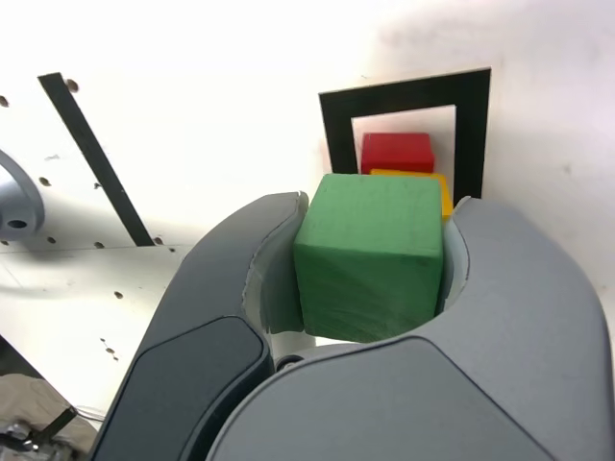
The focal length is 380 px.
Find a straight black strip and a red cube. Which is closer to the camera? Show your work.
Straight black strip: pixel (52, 82), depth ~ 25.6 cm
Red cube: pixel (387, 151), depth ~ 21.7 cm
Depths: 21.7 < 25.6
Closer to the camera: red cube
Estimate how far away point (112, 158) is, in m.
0.29
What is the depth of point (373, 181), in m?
0.12
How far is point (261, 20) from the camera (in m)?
0.21
